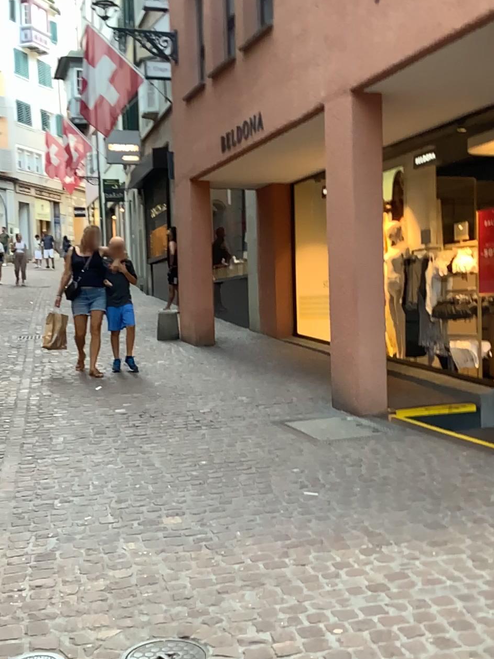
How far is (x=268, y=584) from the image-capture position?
335cm

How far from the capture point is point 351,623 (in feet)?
9.69

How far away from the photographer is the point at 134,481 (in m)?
4.86

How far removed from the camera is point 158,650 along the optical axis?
9.22ft

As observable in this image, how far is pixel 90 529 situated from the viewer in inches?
161

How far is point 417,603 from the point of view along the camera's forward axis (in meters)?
3.09

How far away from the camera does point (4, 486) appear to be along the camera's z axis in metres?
4.82

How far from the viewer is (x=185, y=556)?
3.70 m
